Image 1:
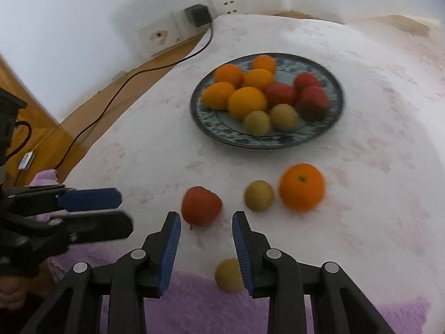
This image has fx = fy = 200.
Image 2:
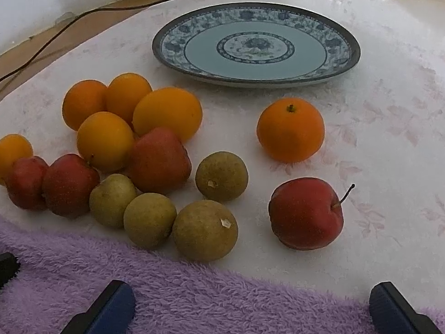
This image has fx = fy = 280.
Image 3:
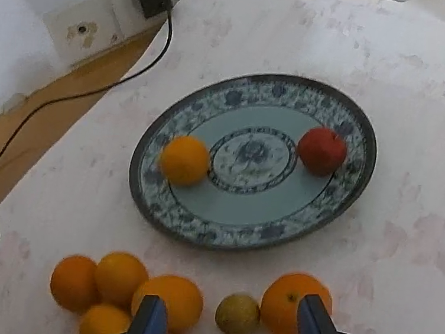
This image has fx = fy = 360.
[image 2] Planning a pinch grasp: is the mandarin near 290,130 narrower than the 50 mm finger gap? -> yep
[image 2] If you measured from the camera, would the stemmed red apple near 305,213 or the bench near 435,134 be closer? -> stemmed red apple
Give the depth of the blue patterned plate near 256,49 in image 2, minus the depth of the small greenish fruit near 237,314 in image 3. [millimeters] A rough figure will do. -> 42
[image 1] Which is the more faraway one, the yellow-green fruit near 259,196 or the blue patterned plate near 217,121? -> blue patterned plate
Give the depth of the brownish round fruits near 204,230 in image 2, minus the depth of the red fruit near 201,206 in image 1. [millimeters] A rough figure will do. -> -32
